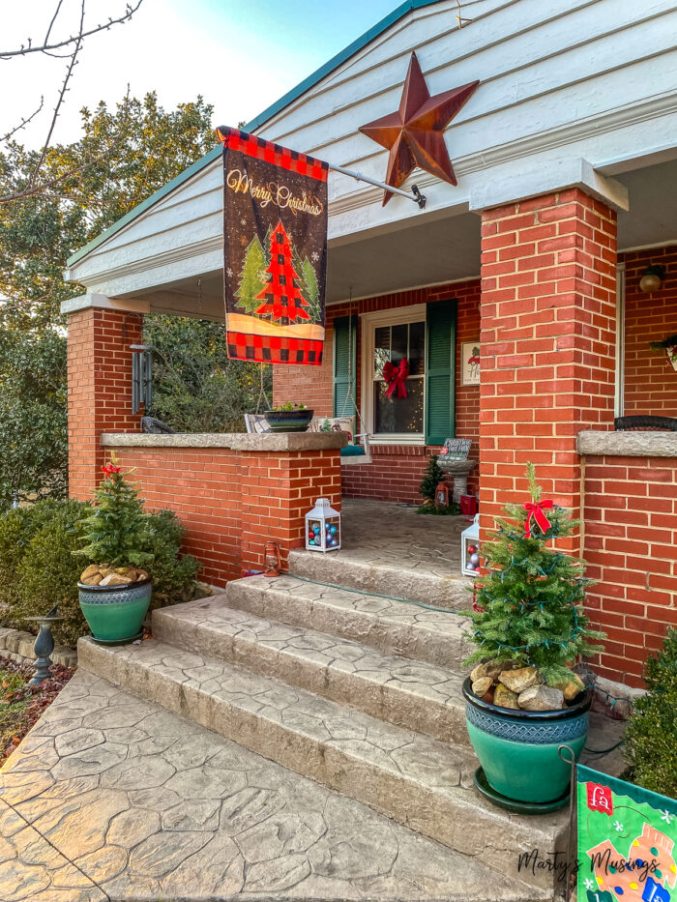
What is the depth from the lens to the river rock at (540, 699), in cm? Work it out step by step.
Edges: (517, 699), (564, 699)
Physical size parallel to the image plane ~ 17.0 cm
Size in pixels = 564 - 517 = 47 px
Focal length ~ 580 px
Distance from the camera = focal length * physical size / size in pixels = 580 * 17.0 / 47 = 209.8 cm
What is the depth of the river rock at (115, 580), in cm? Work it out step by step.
Edges: (99, 582), (131, 580)
Physical size parallel to the image plane ~ 22.4 cm
Size in pixels = sqrt((131 - 99)**2 + (582 - 580)**2) = 32 px
Distance from the camera = focal length * physical size / size in pixels = 580 * 22.4 / 32 = 406.0 cm
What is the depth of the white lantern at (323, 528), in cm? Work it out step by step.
Edges: (323, 497), (323, 552)
Physical size parallel to the image plane ~ 40.6 cm
Size in pixels = 552 - 497 = 55 px
Distance from the camera = focal length * physical size / size in pixels = 580 * 40.6 / 55 = 428.1 cm
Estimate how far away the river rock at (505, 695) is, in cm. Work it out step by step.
Edges: (502, 684), (502, 707)
Physical size parallel to the image plane ~ 8.7 cm
Size in pixels = 707 - 684 = 23 px
Distance from the camera = focal length * physical size / size in pixels = 580 * 8.7 / 23 = 219.4 cm
